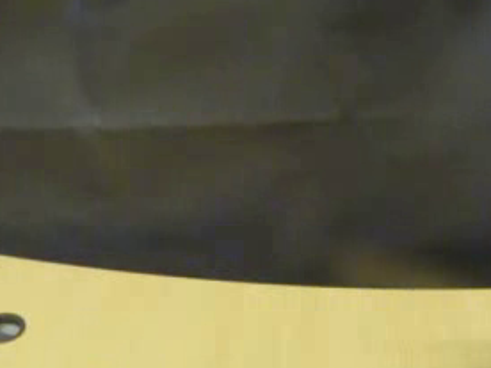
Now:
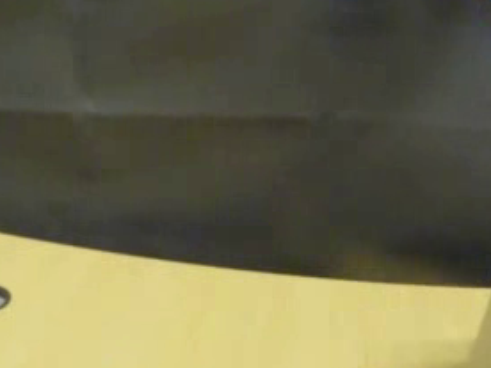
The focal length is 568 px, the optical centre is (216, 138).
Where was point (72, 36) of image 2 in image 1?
[73, 47]
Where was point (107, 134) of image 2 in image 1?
[118, 148]
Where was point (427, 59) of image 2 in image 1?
[449, 52]
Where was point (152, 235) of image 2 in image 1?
[172, 251]
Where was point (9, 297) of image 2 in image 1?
[25, 324]
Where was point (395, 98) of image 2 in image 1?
[419, 95]
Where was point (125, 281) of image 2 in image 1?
[146, 303]
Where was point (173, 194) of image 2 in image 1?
[191, 207]
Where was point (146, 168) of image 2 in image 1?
[161, 181]
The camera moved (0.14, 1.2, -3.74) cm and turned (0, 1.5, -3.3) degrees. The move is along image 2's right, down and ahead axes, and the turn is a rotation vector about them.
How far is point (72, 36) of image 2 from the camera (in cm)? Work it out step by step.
Same point in image 1: (73, 47)
Lens distortion: too large to triangulate
Depth by eye ≈ 69.5 cm
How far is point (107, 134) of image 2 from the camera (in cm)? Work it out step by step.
Same point in image 1: (118, 148)
Lens distortion: small
Without the rotation = (118, 148) rotated by (0, -1.5, 3.3) degrees = (102, 142)
Parallax in y = 142 - 134 = 8 px, too small to triangulate
Depth by eye ≈ 73.2 cm
